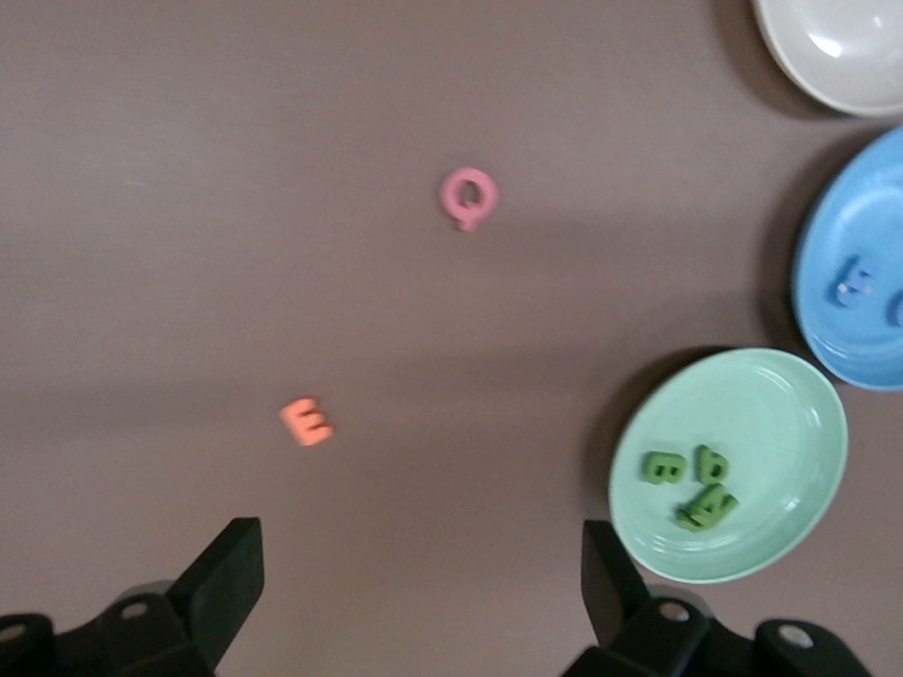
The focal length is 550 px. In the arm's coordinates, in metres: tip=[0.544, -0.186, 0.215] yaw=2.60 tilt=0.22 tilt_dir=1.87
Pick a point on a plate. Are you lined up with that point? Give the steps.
Plate: at (756, 405)
Going straight down, the gripper lands at: (388, 363)
Offset right in the image: about 0.288 m
Offset up in the image: about -0.053 m
Image right, in the arm's axes = (cos(yaw), sin(yaw)) = (cos(2.60), sin(2.60)) = (-0.857, 0.516)
Image up, in the arm's axes = (-sin(yaw), cos(yaw)) = (-0.516, -0.857)
Move = offset right * image right + offset up * image up = 0.288 * (-0.857, 0.516) + (-0.053) * (-0.516, -0.857) = (-0.219, 0.194) m
Target = tip + move = (0.544, -0.186) + (-0.219, 0.194) = (0.325, 0.008) m
Length of the move = sqrt((-0.219)^2 + 0.194^2) = 0.293 m
Lined up (within 0.02 m)? 0.293 >= 0.02, so no
